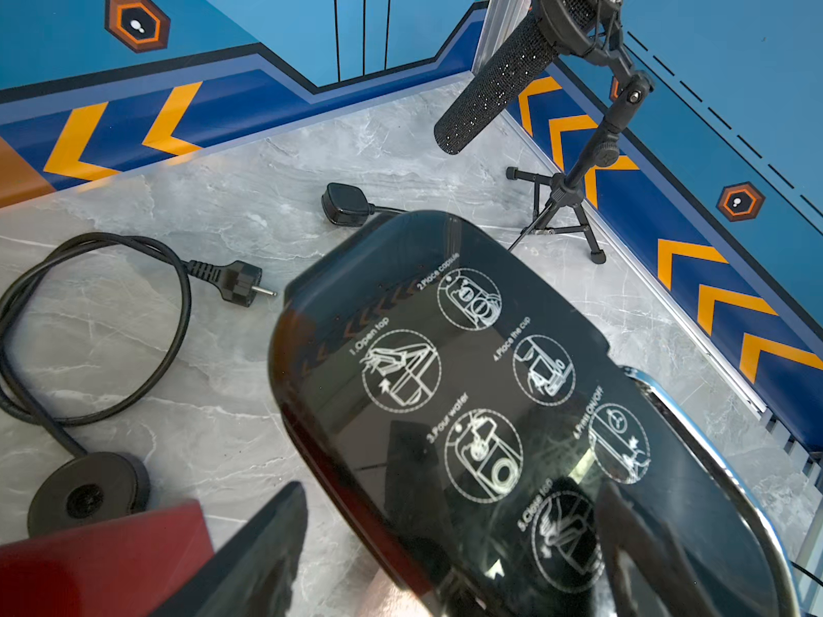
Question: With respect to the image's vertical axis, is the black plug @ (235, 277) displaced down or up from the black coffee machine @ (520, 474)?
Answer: Up.

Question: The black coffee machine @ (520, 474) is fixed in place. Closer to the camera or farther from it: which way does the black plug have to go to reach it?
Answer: Closer.

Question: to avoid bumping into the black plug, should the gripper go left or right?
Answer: Right.

